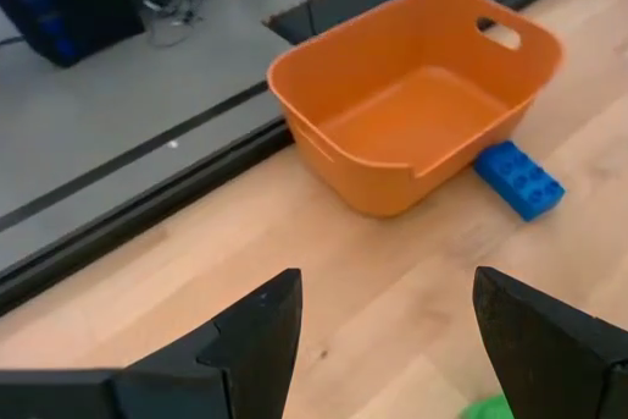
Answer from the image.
is the blue block at (520, 180) too wide for a gripper opening of 8 centimetres? Return JSON. Answer: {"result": false}
If the orange bin at (405, 92) had to go to where the green block at (487, 417) is, what would the move be in the camera's left/right, up/down and forward/back directions? [cm] Positive means right and up and forward. Return JSON. Answer: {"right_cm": 1.8, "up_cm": -22.8, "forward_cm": -18.2}
In the wrist camera image, does the orange bin at (405, 92) need to be moved right or left to be at the blue block at (520, 180)? Return JSON. Answer: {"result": "right"}
